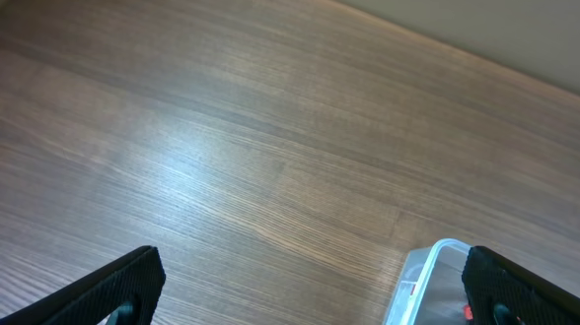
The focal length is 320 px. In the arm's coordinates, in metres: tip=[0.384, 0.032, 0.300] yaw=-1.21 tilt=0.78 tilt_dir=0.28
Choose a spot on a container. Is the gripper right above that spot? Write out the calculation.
Container: at (435, 299)
Going straight down, the gripper lands at: (293, 257)
Error right in the picture ≈ 0.174 m
Error up in the picture ≈ -0.048 m
Picture right, in the arm's axes = (cos(yaw), sin(yaw)) = (cos(-1.21), sin(-1.21)) = (0.353, -0.936)
Picture up, in the arm's axes = (-sin(yaw), cos(yaw)) = (0.936, 0.353)
Move = error right · picture right + error up · picture up = 0.174 · (0.353, -0.936) + (-0.048) · (0.936, 0.353) = (0.016, -0.180) m
Goal = tip + move = (0.384, 0.032) + (0.016, -0.180) = (0.400, -0.148) m
Distance to move = √(0.016² + (-0.180)²) = 0.181 m
Lined up (within 0.02 m)? 0.181 ≥ 0.02, so no
